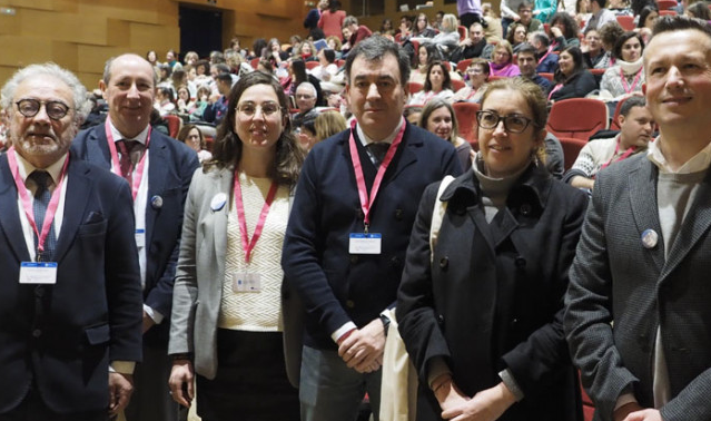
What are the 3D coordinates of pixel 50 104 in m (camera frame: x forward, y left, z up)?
(1.72, 0.66, 0.23)

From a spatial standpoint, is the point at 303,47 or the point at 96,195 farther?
the point at 303,47

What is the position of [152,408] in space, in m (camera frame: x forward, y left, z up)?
(2.08, 0.54, -0.53)

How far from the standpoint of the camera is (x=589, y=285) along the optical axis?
52.5 inches

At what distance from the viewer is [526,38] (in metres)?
8.85

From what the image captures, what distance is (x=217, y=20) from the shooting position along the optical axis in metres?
17.7

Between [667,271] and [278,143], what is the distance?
1193 millimetres

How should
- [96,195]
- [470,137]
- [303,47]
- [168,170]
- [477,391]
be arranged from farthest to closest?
[303,47] → [470,137] → [168,170] → [96,195] → [477,391]

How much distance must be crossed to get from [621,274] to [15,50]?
49.6 feet

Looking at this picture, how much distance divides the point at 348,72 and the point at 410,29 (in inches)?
415

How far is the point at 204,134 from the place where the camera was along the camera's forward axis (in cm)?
633

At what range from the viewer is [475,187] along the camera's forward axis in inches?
62.7

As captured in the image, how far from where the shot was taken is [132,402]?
82.1 inches

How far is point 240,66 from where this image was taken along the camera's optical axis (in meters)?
10.8

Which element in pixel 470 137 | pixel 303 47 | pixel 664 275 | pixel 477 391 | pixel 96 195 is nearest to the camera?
pixel 664 275

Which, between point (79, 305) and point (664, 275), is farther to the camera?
point (79, 305)

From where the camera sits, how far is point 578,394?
61.2 inches

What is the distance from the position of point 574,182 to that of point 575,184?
0.06 feet

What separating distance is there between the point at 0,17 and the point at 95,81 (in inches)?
74.4

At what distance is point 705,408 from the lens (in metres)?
1.11

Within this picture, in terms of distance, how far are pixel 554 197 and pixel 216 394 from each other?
0.99 m

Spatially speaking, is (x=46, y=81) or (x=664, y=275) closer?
(x=664, y=275)

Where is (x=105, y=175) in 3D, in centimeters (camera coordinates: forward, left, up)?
(183, 58, 8)
